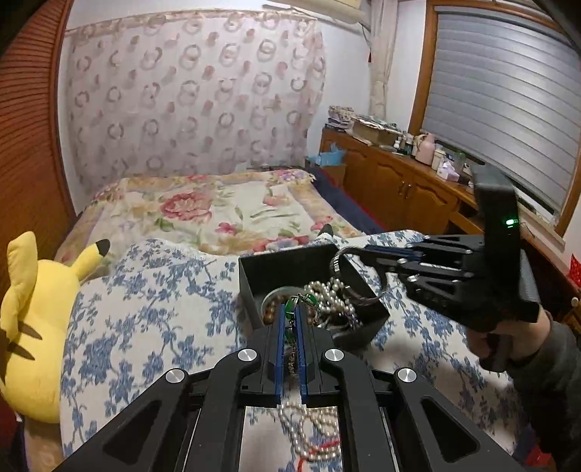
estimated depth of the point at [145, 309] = 24.2cm
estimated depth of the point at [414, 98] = 156.8cm
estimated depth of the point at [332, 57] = 174.2cm
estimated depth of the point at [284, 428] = 15.9cm
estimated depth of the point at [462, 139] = 132.4cm
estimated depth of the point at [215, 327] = 24.3cm
